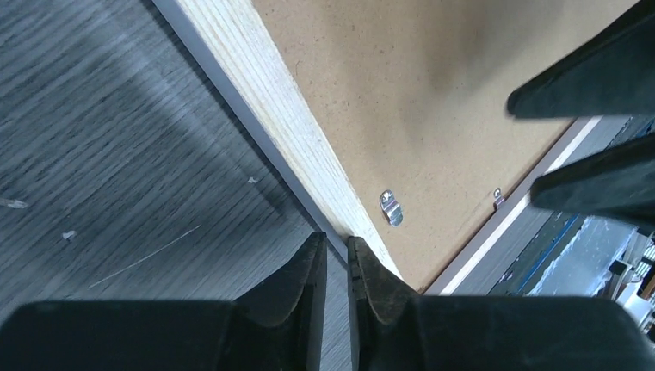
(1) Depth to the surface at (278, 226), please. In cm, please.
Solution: 15.0
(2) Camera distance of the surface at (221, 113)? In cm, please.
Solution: 11.6
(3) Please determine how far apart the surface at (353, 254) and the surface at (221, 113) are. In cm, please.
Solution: 6.0
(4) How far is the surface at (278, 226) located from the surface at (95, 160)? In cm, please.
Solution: 6.9
